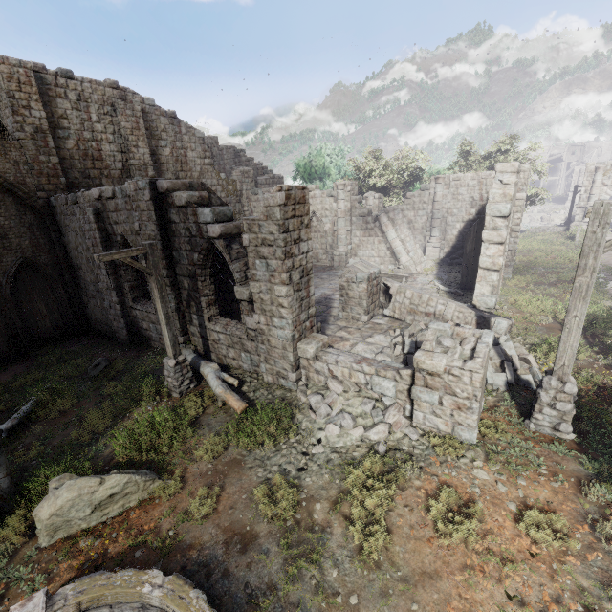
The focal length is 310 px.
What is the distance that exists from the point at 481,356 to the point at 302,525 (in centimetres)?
464

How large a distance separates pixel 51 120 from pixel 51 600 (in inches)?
785

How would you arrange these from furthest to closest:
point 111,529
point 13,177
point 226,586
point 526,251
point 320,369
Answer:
point 526,251 > point 13,177 > point 320,369 > point 111,529 > point 226,586

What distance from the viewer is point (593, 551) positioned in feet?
15.0

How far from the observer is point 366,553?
4637 mm

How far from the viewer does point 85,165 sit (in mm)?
17000

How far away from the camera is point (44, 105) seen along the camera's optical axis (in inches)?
600

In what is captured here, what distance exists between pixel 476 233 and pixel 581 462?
11.5 metres

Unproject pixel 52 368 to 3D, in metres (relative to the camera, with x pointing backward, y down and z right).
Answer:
(-13.30, 2.72, -11.04)

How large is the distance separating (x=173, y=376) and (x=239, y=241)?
683cm

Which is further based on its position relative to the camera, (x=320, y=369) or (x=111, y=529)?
(x=320, y=369)

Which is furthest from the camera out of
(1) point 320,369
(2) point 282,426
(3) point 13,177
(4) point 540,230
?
(4) point 540,230

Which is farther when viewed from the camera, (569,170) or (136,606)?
(569,170)

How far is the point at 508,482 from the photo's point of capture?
5707 mm

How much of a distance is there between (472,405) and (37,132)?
70.2 feet

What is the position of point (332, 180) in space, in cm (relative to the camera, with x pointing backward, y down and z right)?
(-3816, -1568, 328)

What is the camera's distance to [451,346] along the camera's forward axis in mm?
6879

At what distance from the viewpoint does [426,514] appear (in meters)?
5.25

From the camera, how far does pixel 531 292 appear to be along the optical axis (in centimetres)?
1442

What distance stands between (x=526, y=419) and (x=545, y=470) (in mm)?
1352

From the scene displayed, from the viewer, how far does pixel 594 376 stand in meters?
8.32

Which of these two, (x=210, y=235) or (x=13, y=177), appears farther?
(x=13, y=177)

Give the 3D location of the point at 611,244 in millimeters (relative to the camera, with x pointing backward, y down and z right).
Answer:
(-5391, -1087, 5382)
